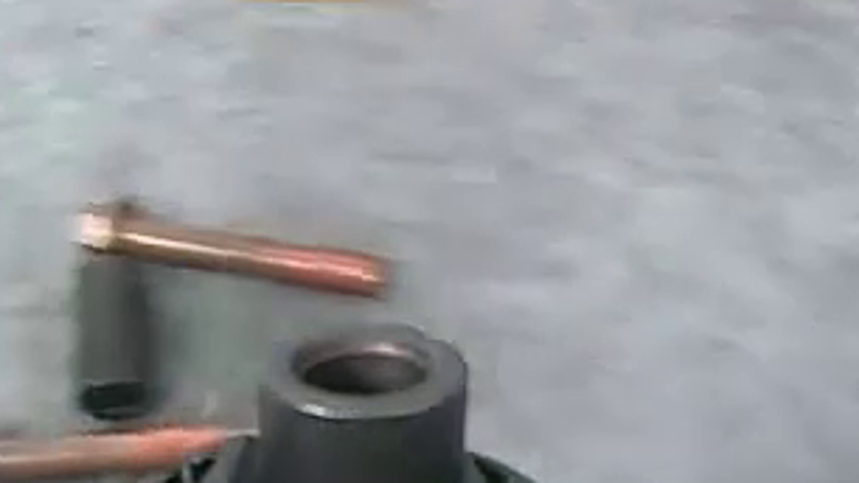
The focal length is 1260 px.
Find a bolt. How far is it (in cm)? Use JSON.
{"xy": [110, 228], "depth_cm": 29.9}
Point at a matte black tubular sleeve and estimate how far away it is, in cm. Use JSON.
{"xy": [110, 355], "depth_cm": 27.8}
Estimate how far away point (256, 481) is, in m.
0.126
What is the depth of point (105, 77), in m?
0.350
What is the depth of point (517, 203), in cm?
29.9
